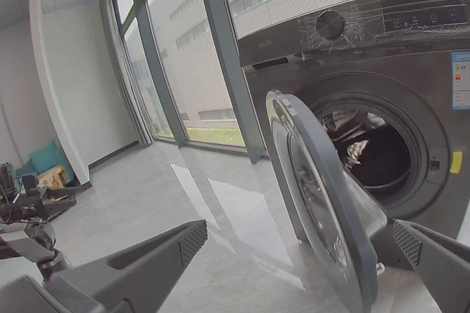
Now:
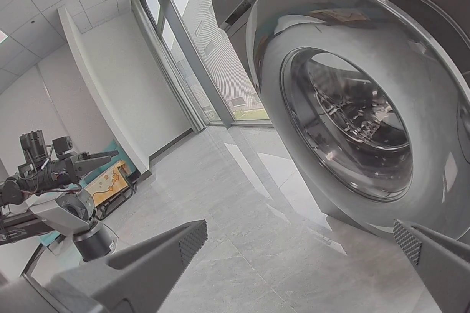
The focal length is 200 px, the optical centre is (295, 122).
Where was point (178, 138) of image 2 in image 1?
[121, 150]
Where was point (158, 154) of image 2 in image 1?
[98, 163]
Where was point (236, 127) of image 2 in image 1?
[190, 148]
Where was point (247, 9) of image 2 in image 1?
[281, 63]
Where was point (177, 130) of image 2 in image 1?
[121, 140]
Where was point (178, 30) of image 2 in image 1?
[146, 35]
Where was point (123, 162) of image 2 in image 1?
[62, 168]
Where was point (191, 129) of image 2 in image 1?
[137, 142]
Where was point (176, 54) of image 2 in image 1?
[134, 58]
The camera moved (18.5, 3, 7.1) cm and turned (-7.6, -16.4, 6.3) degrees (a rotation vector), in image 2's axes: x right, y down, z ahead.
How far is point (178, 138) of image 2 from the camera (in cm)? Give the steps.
In image 1: (121, 150)
Lens distortion: too large to triangulate
Depth ~ 350.5 cm
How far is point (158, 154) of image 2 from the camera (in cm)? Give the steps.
In image 1: (98, 163)
Lens distortion: too large to triangulate
Depth ~ 326.6 cm
